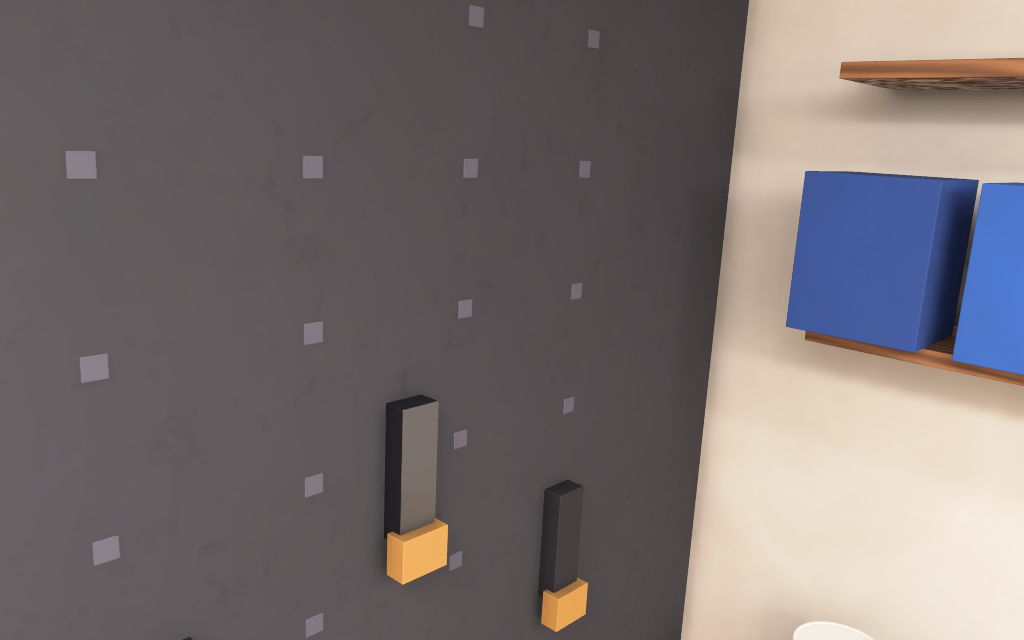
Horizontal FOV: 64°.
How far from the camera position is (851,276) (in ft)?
4.914

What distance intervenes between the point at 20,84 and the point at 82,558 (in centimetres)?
51.9

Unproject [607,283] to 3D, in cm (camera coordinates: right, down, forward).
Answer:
(18.3, -7.0, 157.0)

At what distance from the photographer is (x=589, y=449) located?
5.349ft

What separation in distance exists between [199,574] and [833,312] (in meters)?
1.160

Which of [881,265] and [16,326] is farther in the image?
[881,265]

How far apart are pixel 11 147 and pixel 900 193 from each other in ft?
4.330

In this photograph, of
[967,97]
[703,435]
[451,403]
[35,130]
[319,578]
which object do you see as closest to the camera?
[35,130]

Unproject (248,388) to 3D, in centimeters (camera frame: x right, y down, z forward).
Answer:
(-33.7, 8.8, 104.7)

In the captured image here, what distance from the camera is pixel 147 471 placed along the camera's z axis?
0.970m

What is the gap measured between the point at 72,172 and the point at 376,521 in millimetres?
660

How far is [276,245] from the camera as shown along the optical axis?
103.8 cm

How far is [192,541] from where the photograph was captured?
1030mm

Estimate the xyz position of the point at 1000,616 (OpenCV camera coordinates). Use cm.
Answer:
(101.5, 61.6, 170.3)

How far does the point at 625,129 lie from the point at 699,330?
552 millimetres

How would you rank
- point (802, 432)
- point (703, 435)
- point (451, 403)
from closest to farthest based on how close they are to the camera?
point (451, 403) → point (802, 432) → point (703, 435)

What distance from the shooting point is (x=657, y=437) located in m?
1.814

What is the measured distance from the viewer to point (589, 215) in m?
1.490

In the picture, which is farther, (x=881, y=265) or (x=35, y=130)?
(x=881, y=265)

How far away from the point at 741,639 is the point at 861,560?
42.8 cm

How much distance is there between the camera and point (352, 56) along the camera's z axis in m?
1.067

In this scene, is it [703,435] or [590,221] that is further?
[703,435]

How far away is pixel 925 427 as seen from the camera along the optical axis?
175.8cm
